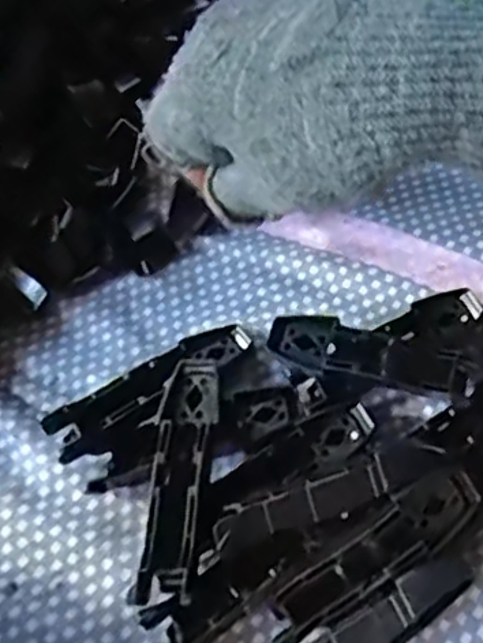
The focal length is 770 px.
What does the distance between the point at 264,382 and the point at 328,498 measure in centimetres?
5.6

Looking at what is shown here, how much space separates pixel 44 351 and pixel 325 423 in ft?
0.357

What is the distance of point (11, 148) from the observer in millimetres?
308

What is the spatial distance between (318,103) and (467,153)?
4.6 centimetres

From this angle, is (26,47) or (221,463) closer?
(221,463)

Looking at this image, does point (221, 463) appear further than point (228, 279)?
No

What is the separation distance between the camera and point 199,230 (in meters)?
0.306

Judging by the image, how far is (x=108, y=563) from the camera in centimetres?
25.8

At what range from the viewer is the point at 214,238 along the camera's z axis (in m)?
0.305

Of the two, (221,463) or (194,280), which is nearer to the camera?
(221,463)

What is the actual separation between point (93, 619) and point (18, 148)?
16.8cm

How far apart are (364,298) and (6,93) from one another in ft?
0.528

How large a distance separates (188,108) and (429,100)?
7.9cm

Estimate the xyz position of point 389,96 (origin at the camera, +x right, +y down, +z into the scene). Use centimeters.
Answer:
(4.1, -6.3, 20.5)

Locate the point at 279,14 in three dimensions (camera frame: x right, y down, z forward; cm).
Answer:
(1.1, -9.6, 23.0)

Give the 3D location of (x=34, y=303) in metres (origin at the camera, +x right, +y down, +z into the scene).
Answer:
(-0.074, -0.009, 0.302)

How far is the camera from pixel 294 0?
23.3cm

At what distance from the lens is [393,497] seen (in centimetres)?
22.5

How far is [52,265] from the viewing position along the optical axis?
301 mm

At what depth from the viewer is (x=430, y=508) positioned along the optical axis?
0.747ft

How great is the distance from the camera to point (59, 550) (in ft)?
0.862
